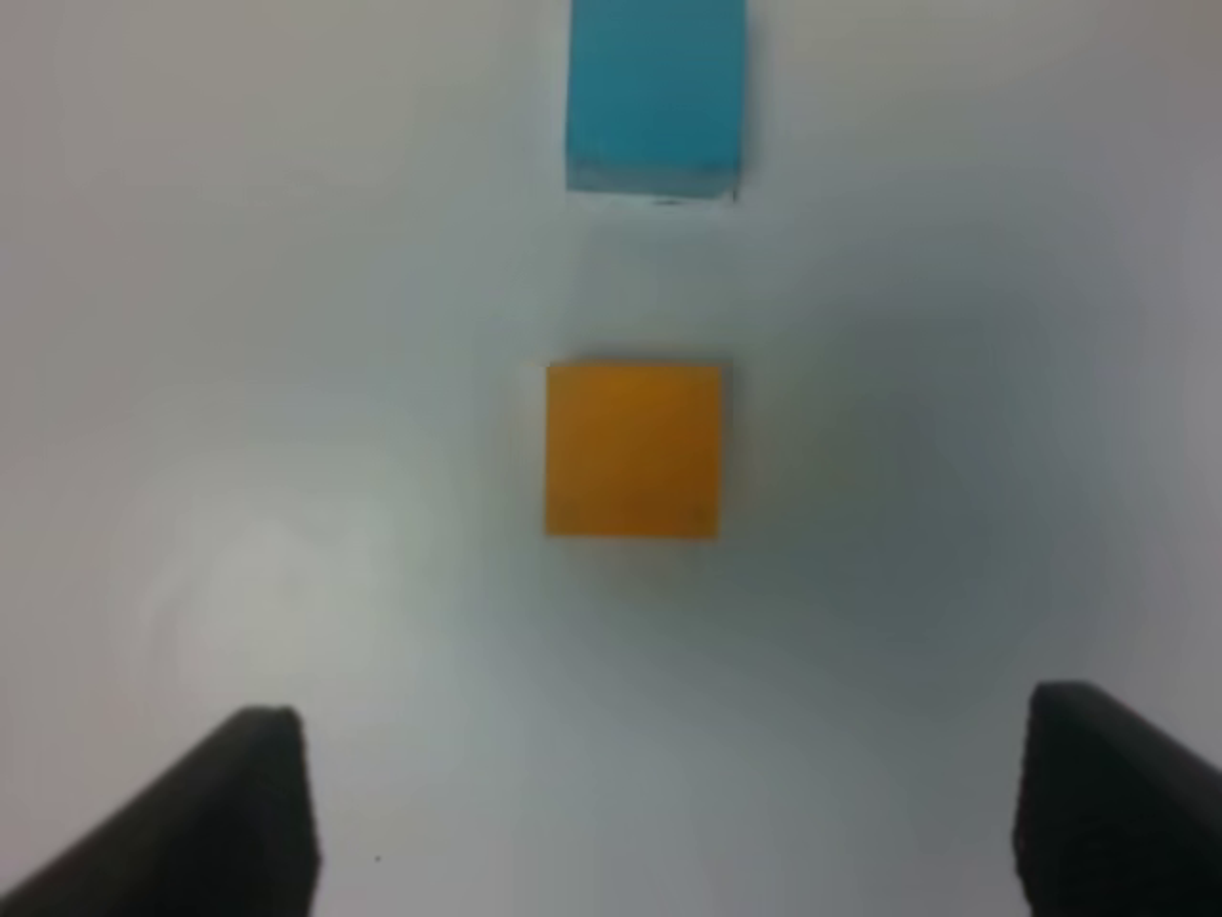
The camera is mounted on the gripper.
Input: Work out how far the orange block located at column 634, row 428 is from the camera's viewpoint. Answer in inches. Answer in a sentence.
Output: The distance between the lens and the orange block located at column 634, row 428 is 10.4 in.
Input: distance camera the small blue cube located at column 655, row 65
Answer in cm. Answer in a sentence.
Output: From the viewpoint of this photo, the small blue cube located at column 655, row 65 is 26.8 cm away.
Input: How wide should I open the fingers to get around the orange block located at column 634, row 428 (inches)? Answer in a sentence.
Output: The real-world width of the orange block located at column 634, row 428 is close to 1.6 in.
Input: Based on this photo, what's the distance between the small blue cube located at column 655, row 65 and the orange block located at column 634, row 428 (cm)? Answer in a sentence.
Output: The estimated distance from the orange block located at column 634, row 428 to the small blue cube located at column 655, row 65 is 8.3 cm.
